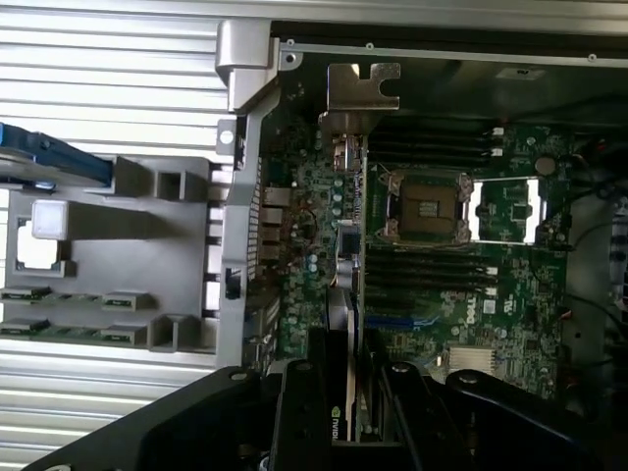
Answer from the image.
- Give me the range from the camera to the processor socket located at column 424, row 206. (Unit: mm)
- The depth is 385 mm.
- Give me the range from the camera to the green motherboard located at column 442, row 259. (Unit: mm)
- The depth is 384 mm.
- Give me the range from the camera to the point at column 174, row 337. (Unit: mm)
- The depth is 374 mm.
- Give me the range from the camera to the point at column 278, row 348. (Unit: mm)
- The depth is 395 mm.
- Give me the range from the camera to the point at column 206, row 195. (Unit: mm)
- The depth is 416 mm.
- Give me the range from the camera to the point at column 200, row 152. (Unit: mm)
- The depth is 419 mm.
